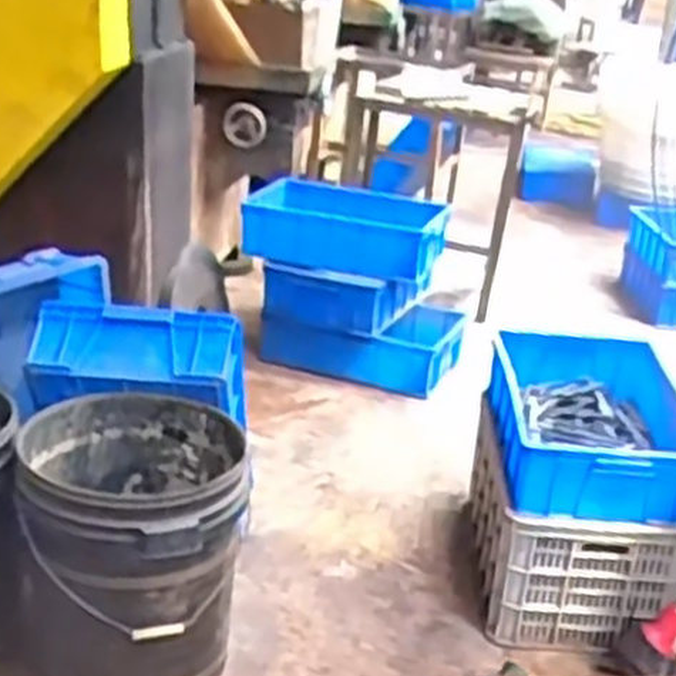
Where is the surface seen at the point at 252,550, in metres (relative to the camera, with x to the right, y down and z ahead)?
(-0.190, 0.474, 2.315)

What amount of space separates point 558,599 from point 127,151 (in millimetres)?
1661

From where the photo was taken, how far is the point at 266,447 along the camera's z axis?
282.8 cm

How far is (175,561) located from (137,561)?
0.070m

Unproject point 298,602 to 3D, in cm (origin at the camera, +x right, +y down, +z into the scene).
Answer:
(-8.2, 54.8, 213.1)

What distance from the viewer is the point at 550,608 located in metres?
1.983

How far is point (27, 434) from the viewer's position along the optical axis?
1875mm

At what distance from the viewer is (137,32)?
9.256 feet

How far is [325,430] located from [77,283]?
2.941 feet

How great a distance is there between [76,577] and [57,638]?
0.192 m

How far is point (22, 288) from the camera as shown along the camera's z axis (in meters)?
2.141

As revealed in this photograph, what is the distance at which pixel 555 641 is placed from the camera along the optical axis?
199.0 centimetres

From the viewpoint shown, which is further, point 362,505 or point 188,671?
point 362,505

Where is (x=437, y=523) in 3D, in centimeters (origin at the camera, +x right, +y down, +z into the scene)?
(23.6, 43.8, 243.8)

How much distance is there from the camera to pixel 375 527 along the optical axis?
8.053ft

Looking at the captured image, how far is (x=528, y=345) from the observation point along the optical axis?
2.397m

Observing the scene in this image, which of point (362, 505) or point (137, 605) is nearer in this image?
point (137, 605)

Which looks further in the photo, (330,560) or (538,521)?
(330,560)

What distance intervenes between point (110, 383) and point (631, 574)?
1043 mm

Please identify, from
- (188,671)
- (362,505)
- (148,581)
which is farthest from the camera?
(362,505)

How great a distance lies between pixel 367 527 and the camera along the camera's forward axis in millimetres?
2451

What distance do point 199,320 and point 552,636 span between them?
91.3cm

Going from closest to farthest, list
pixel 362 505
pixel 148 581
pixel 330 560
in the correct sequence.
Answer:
pixel 148 581 < pixel 330 560 < pixel 362 505
